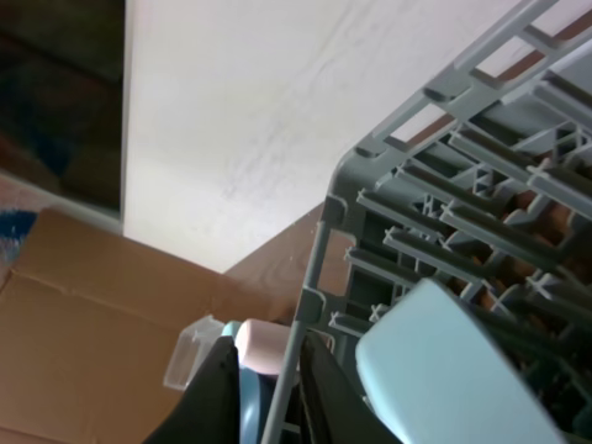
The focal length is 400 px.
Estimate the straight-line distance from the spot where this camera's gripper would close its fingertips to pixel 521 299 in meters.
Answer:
0.199

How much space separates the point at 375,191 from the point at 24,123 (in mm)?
1121

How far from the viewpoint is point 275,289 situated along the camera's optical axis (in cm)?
75.0

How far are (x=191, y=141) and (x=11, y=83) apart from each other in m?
0.722

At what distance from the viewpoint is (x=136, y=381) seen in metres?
1.179

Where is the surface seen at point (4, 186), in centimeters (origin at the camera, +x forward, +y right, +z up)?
(117.9, -90.3, 10.9)

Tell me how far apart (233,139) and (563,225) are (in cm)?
45.5

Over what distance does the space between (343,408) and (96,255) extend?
1329 millimetres

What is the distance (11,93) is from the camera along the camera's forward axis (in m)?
1.027

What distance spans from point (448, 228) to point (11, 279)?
4.069ft

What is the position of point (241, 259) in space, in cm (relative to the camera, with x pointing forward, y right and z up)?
(114.8, -15.9, -10.8)

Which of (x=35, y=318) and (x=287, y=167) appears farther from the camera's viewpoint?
(x=35, y=318)

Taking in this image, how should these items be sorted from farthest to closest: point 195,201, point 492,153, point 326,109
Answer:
point 195,201 > point 326,109 > point 492,153

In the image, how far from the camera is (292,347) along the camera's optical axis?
32.6cm

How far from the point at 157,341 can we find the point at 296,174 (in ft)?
2.821

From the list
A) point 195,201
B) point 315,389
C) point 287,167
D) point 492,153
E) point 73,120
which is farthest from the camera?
point 73,120

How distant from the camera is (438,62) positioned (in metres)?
0.391

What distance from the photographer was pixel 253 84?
48.6 cm

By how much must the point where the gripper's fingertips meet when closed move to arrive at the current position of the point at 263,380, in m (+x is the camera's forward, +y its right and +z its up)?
(0.409, -0.036, -0.165)

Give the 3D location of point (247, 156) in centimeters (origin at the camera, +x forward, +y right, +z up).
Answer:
(63.6, -7.8, 10.5)

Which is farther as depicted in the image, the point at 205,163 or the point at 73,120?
the point at 73,120

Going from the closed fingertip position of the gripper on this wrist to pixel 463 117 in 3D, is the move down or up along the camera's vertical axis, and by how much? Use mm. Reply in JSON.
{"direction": "up", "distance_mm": 110}

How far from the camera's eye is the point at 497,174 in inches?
12.28

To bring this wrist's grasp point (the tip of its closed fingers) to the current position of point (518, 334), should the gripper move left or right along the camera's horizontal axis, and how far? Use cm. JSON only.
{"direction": "right", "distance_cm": 12.7}

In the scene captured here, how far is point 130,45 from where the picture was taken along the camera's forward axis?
48.6cm

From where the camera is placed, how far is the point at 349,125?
0.505 meters
